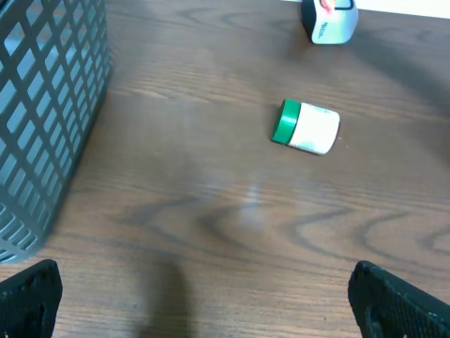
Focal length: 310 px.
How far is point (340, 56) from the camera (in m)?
0.613
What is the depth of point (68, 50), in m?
0.318
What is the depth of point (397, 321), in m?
0.072
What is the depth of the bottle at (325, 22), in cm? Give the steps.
Physical size ≈ 10.6 cm
Edge pixels: (302, 22), (356, 22)
Apparent size = 356 - 302 = 54 px
Distance from the camera = focal length · physical size / apparent size = 310 · 10.6 / 54 = 60.9 cm
